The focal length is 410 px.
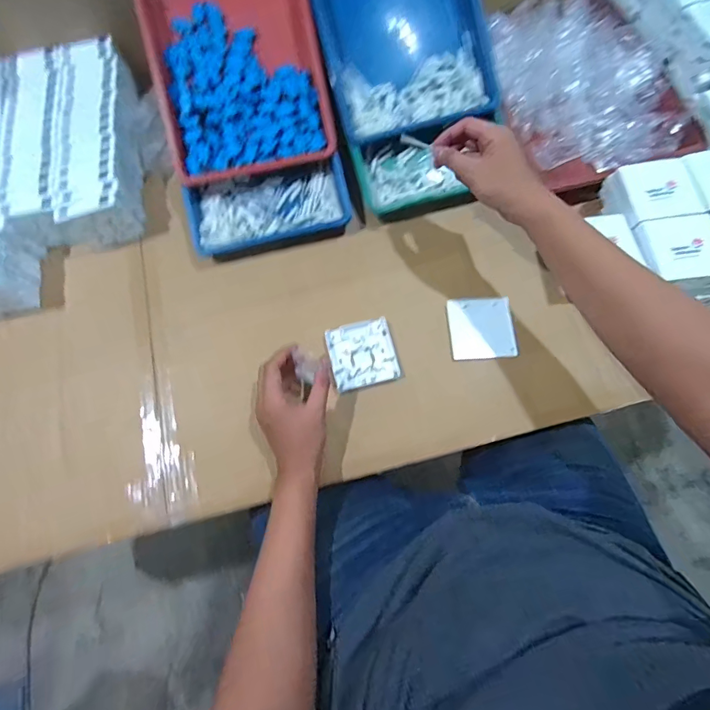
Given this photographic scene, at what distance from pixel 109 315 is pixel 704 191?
33.81 inches

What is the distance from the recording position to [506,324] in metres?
0.578

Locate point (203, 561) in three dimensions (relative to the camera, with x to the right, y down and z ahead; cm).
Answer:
(-43.8, 58.7, 121.2)

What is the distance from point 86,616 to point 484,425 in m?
1.248

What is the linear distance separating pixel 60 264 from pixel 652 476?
5.083ft

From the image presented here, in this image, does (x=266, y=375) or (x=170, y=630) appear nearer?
(x=266, y=375)

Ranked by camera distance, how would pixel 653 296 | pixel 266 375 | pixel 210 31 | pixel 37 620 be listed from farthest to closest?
pixel 37 620
pixel 210 31
pixel 266 375
pixel 653 296

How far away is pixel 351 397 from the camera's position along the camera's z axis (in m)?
0.563

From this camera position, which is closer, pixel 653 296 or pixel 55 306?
pixel 653 296

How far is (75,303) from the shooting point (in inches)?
24.54

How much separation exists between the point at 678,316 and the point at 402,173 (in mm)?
416

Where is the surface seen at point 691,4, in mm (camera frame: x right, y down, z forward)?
(472, -493, 552)

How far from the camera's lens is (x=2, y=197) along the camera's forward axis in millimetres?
566

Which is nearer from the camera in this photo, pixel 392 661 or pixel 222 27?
pixel 392 661

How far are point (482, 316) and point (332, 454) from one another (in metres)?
0.280

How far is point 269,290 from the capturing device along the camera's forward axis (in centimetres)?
60.6

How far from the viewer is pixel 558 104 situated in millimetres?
634

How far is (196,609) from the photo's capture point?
1.187 m

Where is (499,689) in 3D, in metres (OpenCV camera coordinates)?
(0.092, 0.214, 0.283)

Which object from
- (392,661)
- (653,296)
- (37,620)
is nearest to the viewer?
(392,661)

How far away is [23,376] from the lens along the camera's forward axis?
631 mm

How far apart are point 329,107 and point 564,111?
0.376 meters

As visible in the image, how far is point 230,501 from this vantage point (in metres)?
0.525
